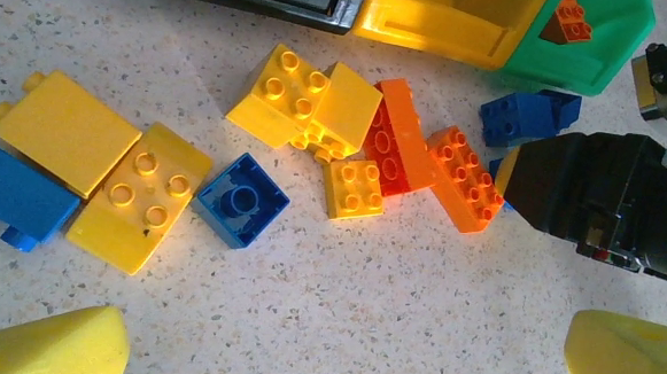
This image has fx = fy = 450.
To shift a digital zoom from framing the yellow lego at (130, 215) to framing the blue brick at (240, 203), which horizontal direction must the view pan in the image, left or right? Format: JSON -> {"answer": "right"}
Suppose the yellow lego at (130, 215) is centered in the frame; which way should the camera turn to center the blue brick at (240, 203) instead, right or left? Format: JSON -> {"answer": "right"}
